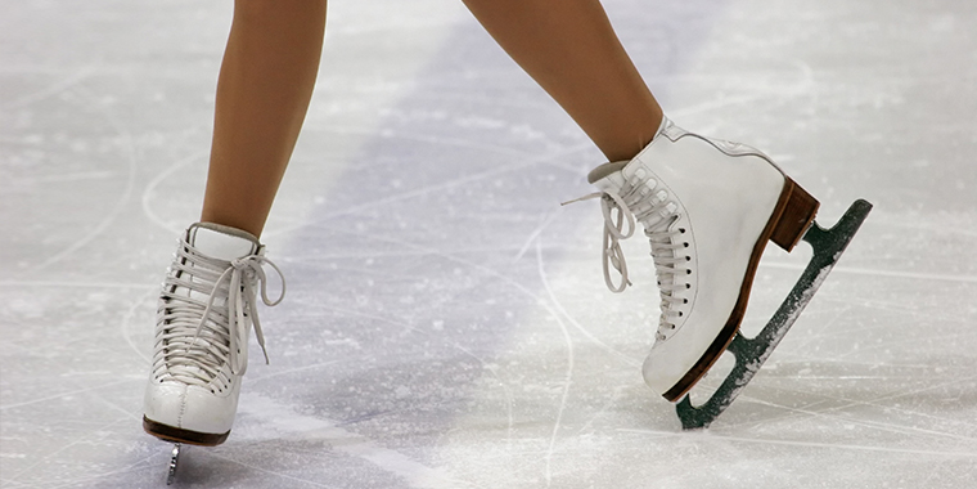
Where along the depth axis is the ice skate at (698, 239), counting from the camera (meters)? The ice skate at (698, 239) sits about 1.557 m away.
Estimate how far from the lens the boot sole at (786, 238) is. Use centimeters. I'd estimate 158.0 cm.
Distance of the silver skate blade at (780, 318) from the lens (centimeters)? Close to 156.6 cm.
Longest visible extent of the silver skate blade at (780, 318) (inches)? Approximately 10.7 in.
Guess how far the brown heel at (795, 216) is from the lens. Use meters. 1.576 m from the camera.
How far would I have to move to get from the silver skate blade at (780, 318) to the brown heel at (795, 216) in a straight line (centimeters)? Around 9.9 cm, point to point.
